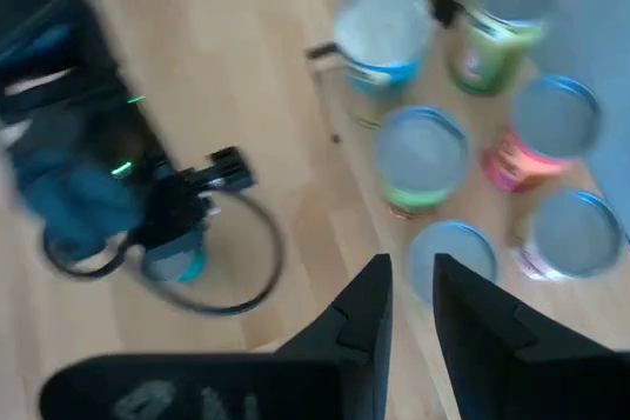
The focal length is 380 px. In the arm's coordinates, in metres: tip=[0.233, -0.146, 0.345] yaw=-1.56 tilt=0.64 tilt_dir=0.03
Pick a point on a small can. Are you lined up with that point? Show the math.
Small can: pixel (422, 146)
Spot straight below the gripper: (383, 311)
Gap right in the image ≈ 0.023 m
Gap up in the image ≈ 0.104 m
Image right, in the arm's axes = (cos(yaw), sin(yaw)) = (cos(-1.56), sin(-1.56)) = (0.011, -1.000)
Image up, in the arm's axes = (-sin(yaw), cos(yaw)) = (1.000, 0.011)
Move = gap right · image right + gap up · image up = 0.023 · (0.011, -1.000) + 0.104 · (1.000, 0.011) = (0.104, -0.022) m
Goal = tip + move = (0.233, -0.146) + (0.104, -0.022) = (0.337, -0.168) m
Length of the move = √(0.104² + (-0.022)²) = 0.106 m
Lined up (within 0.02 m)? 0.106 ≥ 0.02, so no
